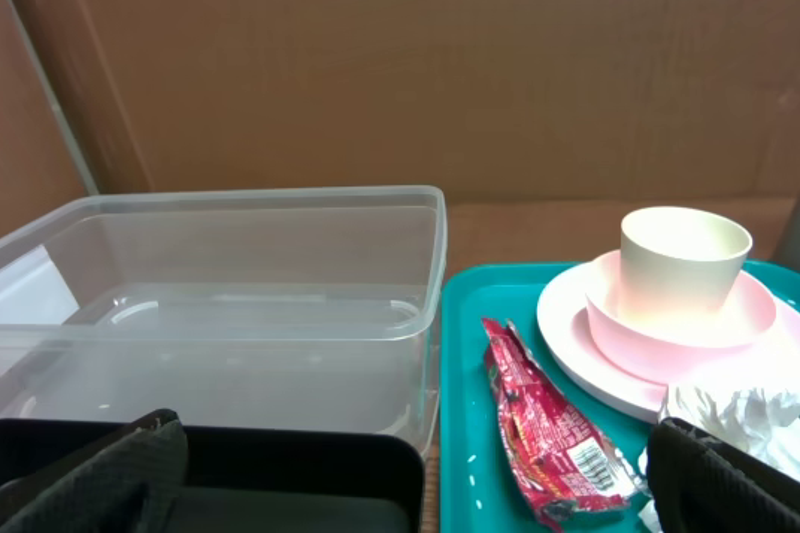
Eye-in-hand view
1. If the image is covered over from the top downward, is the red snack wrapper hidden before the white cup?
No.
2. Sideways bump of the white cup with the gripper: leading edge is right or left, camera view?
Right.
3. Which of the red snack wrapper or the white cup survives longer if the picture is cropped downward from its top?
The red snack wrapper.
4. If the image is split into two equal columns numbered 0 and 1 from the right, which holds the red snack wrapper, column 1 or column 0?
Column 0.
